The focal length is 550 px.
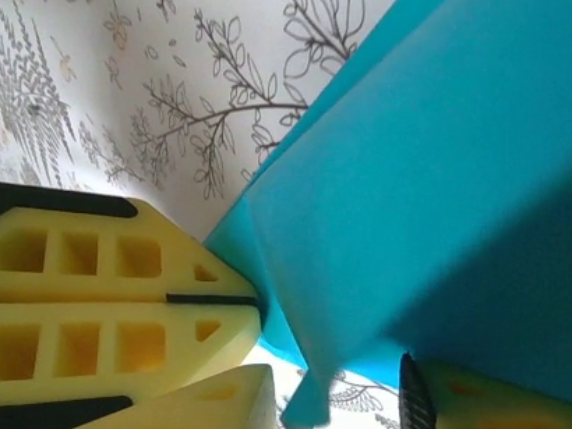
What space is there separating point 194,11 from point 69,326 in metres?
0.069

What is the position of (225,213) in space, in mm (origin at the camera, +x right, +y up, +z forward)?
(-15, 0, 138)

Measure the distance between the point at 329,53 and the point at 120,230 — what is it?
7.0cm

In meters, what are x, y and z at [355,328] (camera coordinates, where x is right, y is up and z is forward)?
(0.012, -0.020, 0.097)

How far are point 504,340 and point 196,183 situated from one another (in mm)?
93

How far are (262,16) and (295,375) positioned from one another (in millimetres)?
88

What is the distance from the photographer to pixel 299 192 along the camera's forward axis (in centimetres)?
9.7

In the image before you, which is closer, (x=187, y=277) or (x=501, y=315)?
(x=501, y=315)

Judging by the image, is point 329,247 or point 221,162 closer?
point 329,247

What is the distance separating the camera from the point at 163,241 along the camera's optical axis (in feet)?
0.433

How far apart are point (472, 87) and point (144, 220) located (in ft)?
0.304

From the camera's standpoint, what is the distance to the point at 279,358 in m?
0.142

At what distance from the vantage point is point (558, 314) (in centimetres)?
6.5

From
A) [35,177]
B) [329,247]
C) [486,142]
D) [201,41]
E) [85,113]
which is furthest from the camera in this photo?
[35,177]

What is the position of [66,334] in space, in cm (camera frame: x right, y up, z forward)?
(-4.3, -2.4, 11.4)

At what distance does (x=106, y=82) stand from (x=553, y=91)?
14.8 centimetres

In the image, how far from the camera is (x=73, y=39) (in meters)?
0.184

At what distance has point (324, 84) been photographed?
88mm

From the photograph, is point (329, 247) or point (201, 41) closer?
point (329, 247)

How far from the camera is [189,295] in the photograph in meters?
0.126

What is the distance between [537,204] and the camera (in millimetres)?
60

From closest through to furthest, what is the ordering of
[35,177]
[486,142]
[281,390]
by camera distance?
[486,142], [281,390], [35,177]

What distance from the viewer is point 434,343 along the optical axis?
0.276 feet
